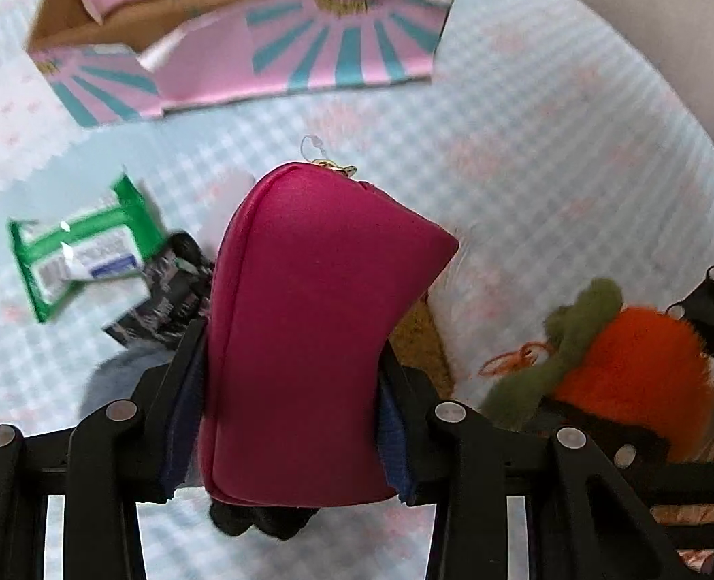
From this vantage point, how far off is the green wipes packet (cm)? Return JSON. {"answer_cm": 22.7}
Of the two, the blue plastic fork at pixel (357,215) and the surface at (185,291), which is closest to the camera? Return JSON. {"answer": null}
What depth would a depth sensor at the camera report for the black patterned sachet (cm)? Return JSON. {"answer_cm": 22.0}
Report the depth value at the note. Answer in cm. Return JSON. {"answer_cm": null}
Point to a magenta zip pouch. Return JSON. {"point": [306, 327]}
